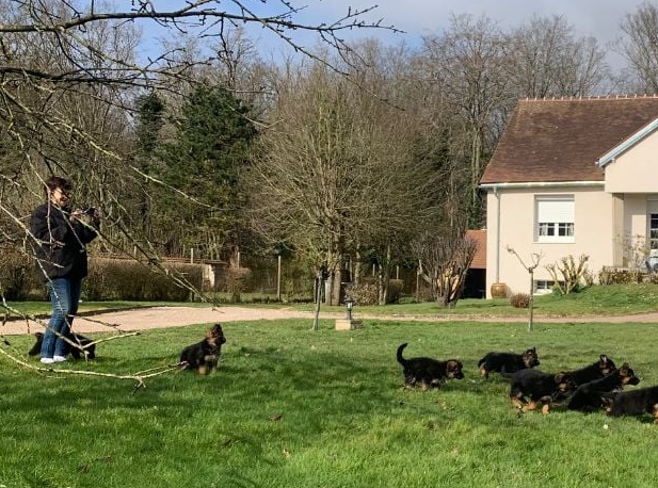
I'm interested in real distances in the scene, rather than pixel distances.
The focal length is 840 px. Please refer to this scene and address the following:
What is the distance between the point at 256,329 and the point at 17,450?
9.87m

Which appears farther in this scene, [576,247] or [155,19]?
[576,247]

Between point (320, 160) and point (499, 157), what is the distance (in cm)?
661

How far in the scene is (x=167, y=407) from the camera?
21.4 feet

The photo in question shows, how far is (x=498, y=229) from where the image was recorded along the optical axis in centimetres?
2978

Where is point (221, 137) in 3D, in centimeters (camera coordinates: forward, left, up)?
(1100, 140, 138)

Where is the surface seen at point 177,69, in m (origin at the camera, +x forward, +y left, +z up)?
(4.51, 0.81, 0.93)

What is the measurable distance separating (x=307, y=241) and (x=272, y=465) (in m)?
26.0

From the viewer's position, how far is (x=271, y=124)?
4.61 m

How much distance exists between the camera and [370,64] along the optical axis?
4572 mm

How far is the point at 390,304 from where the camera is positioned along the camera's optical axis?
33330 mm

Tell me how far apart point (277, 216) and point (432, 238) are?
20.8ft

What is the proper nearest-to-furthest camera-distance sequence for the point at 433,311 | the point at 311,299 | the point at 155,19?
the point at 155,19
the point at 433,311
the point at 311,299

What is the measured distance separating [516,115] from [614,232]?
22.0ft

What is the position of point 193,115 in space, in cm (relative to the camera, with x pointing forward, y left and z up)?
(527, 84, 80)

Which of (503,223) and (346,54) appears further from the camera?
(503,223)

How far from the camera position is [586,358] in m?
11.1

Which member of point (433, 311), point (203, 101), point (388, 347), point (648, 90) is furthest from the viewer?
point (648, 90)

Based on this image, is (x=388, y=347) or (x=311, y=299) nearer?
(x=388, y=347)

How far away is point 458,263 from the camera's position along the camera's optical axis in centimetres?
2993

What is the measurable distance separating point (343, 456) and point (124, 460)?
1.35 meters

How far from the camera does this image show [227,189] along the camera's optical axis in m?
35.6

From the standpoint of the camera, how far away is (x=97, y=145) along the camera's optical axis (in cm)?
413
